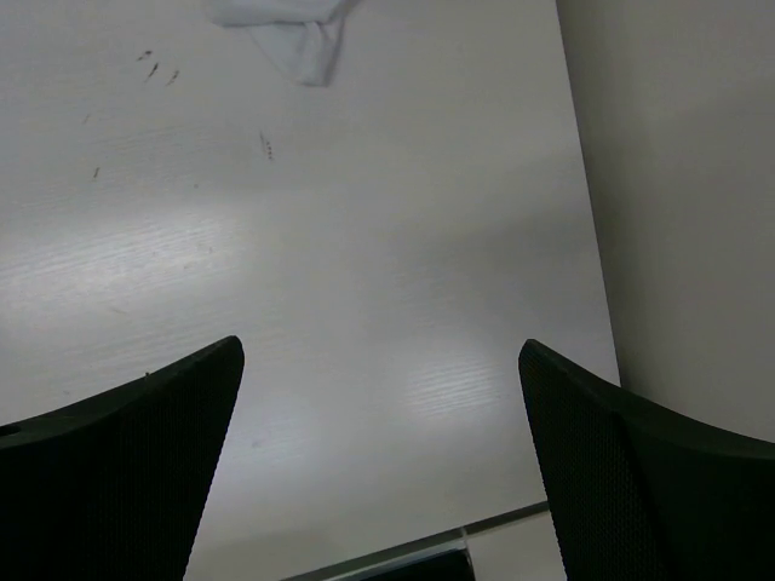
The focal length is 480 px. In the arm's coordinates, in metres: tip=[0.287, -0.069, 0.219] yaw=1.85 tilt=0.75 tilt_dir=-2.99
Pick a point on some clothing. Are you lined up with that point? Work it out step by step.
Clothing: pixel (293, 34)
Spot straight below the gripper: (359, 277)
Offset right in the picture ≈ -0.045 m
Offset up in the picture ≈ 0.170 m
Picture right, in the arm's axes = (cos(yaw), sin(yaw)) = (cos(1.85), sin(1.85)) = (-0.276, 0.961)
Picture up, in the arm's axes = (-sin(yaw), cos(yaw)) = (-0.961, -0.276)
Move = offset right × picture right + offset up × picture up = -0.045 × (-0.276, 0.961) + 0.170 × (-0.961, -0.276) = (-0.151, -0.090) m
New position = tip + move = (0.287, -0.069) + (-0.151, -0.090) = (0.136, -0.159) m
Distance to move = √((-0.151)² + (-0.090)²) = 0.176 m
Lined up (within 0.02 m)? 0.176 ≥ 0.02, so no
